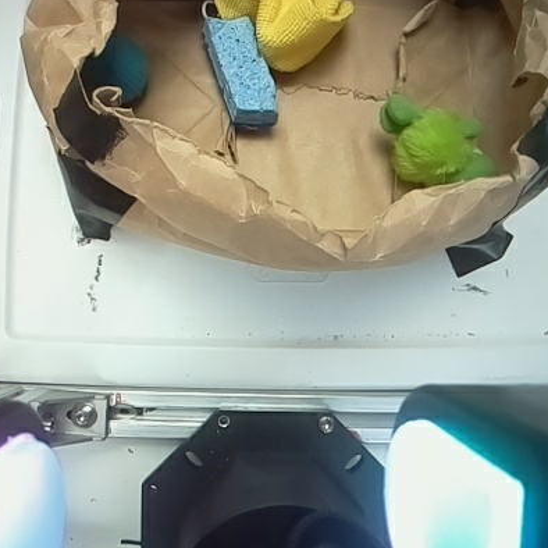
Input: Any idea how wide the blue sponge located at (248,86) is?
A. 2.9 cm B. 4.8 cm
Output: A.
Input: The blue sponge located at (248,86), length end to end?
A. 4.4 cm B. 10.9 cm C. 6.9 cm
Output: C.
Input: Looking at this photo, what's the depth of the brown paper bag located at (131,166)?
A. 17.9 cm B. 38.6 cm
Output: A.
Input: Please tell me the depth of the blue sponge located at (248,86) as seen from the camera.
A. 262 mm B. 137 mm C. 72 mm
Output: A.
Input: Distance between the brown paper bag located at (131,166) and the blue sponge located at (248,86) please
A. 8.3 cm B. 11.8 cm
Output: B.
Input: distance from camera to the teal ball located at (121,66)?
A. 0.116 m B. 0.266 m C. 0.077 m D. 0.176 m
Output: B.
